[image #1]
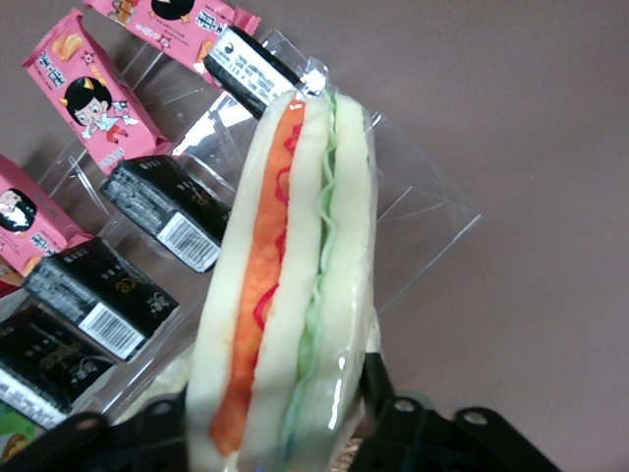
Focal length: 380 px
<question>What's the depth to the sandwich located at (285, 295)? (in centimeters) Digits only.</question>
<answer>12.0</answer>
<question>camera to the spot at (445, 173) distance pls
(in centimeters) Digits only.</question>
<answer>33.6</answer>
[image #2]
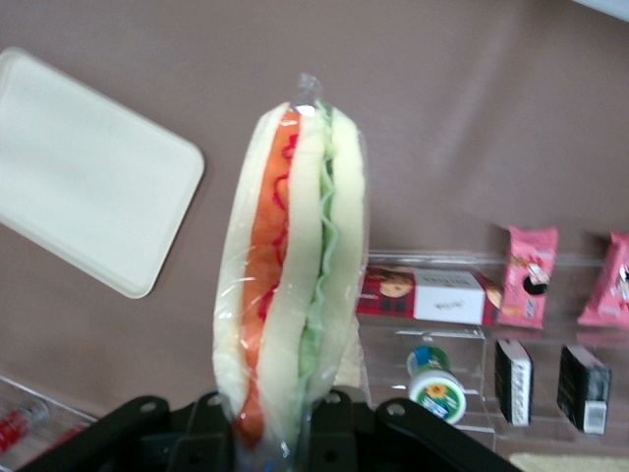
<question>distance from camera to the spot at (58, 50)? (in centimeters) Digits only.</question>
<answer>58.3</answer>
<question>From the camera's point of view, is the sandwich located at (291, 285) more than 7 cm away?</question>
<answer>yes</answer>
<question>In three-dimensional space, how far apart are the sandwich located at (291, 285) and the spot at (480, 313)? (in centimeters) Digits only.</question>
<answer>36.3</answer>
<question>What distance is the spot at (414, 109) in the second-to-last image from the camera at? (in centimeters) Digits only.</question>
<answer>32.5</answer>
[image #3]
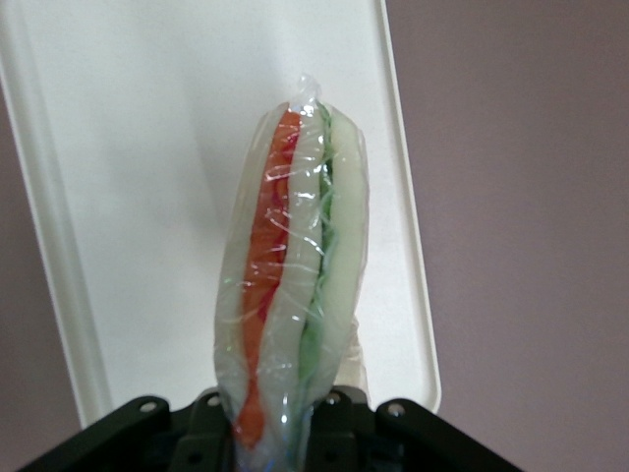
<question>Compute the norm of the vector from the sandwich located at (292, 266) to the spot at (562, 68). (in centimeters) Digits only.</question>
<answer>27.7</answer>
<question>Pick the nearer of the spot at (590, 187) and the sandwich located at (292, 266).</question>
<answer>sandwich located at (292, 266)</answer>
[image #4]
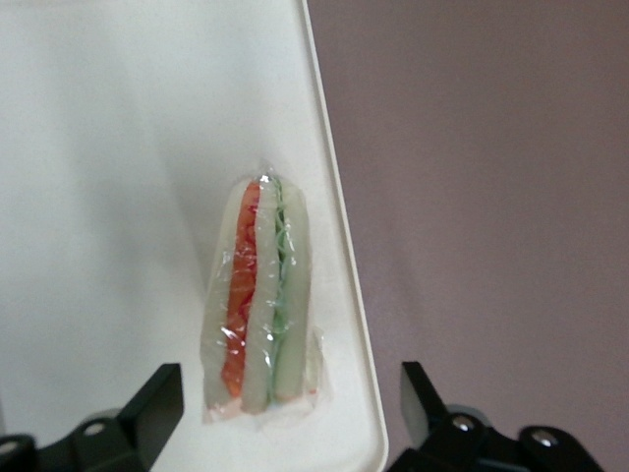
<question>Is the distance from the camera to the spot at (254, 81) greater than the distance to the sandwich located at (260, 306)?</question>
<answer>yes</answer>
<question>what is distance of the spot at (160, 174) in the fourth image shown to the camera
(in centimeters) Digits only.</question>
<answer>25.8</answer>
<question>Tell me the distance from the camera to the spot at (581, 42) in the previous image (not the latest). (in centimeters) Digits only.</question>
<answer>27.5</answer>
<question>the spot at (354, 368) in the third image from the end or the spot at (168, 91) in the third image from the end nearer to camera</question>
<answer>spot at (354, 368) in the third image from the end</answer>
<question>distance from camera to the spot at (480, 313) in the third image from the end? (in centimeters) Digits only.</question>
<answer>42.2</answer>
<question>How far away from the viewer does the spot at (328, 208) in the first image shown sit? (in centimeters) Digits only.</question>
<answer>13.5</answer>
